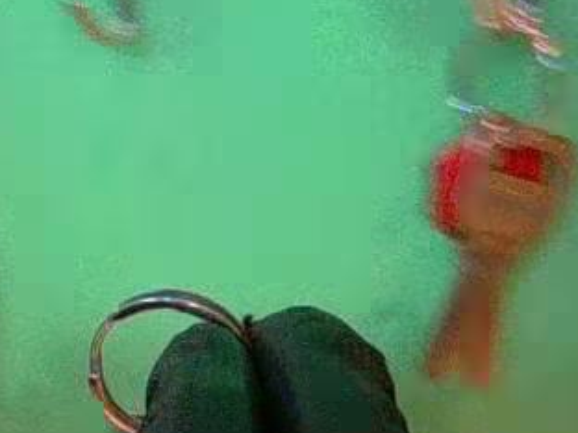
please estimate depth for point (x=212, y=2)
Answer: Point (x=212, y=2) sits about 15.2 centimetres away.
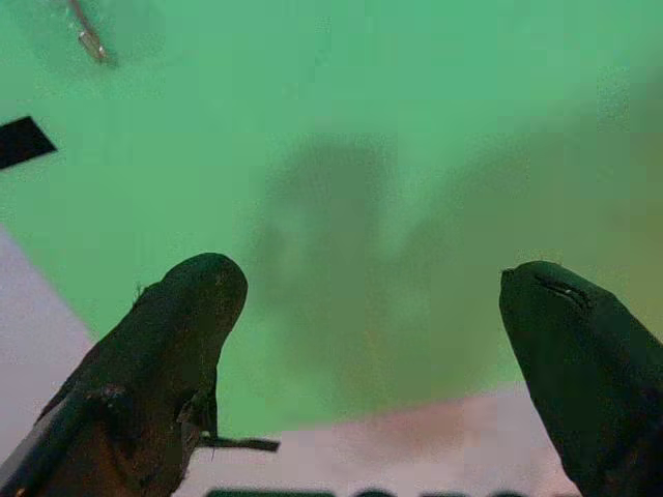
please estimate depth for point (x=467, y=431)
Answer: Point (x=467, y=431) sits about 34.5 centimetres away.
